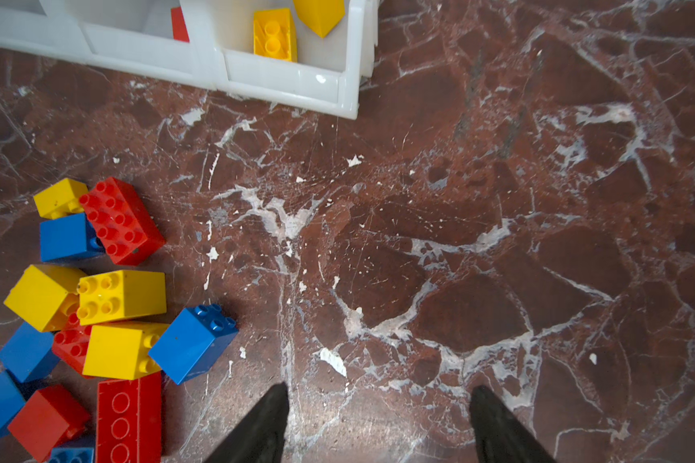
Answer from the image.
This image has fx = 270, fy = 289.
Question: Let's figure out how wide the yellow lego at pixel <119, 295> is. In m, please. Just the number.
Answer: 0.033

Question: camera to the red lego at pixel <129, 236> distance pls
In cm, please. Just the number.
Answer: 21.6

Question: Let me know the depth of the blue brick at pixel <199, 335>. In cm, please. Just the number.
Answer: 19.2

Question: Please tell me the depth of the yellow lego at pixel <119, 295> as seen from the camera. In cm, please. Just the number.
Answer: 19.2

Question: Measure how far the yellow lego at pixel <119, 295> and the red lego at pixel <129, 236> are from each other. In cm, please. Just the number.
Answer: 4.8

